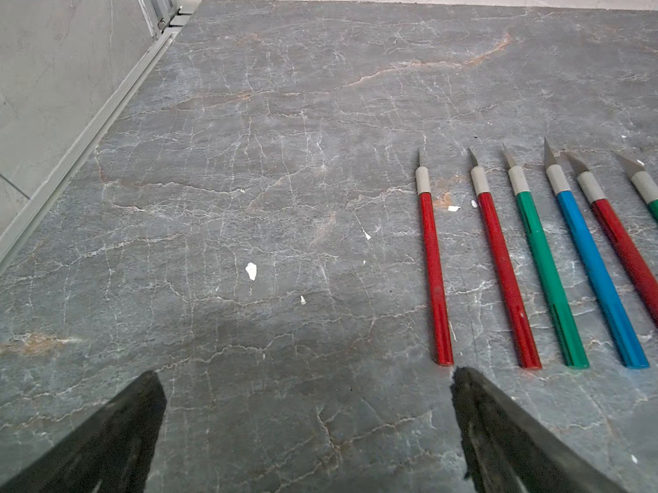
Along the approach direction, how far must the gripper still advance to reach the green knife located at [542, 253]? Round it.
3 in
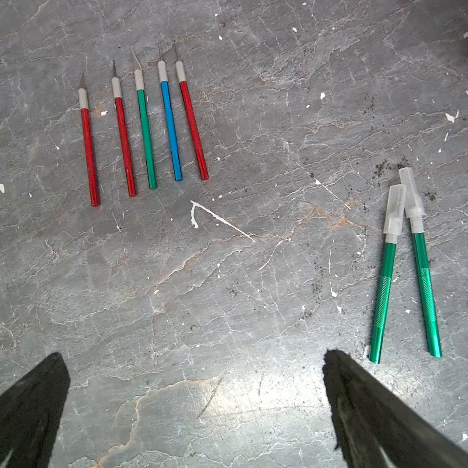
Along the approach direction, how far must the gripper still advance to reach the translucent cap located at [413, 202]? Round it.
6 in
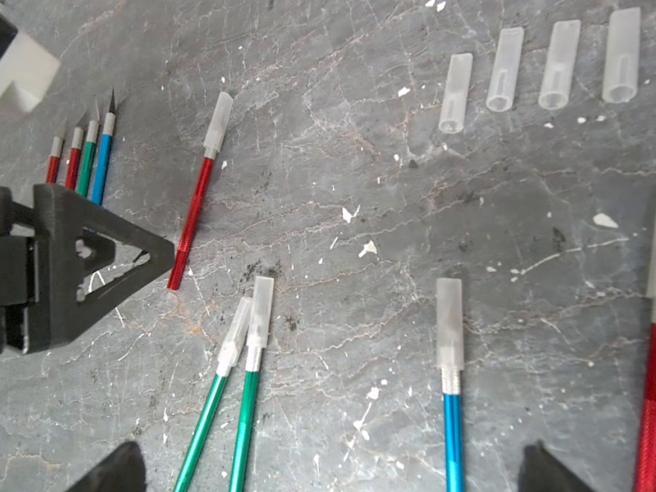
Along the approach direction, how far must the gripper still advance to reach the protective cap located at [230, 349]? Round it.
5 in
